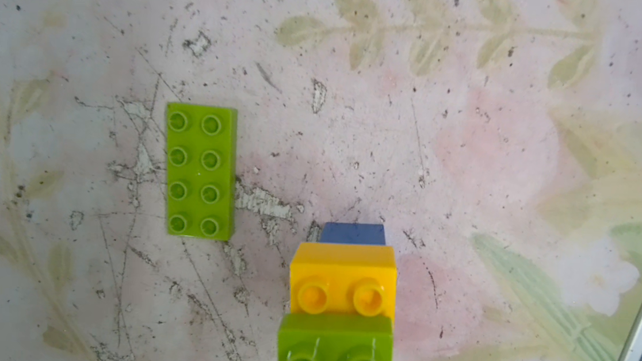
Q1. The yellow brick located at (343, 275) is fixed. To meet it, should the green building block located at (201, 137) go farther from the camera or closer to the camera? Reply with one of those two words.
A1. closer

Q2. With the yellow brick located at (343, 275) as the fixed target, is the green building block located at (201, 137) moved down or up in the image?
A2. down

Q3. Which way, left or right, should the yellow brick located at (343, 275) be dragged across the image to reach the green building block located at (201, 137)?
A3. left

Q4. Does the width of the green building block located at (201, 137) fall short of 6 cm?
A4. yes

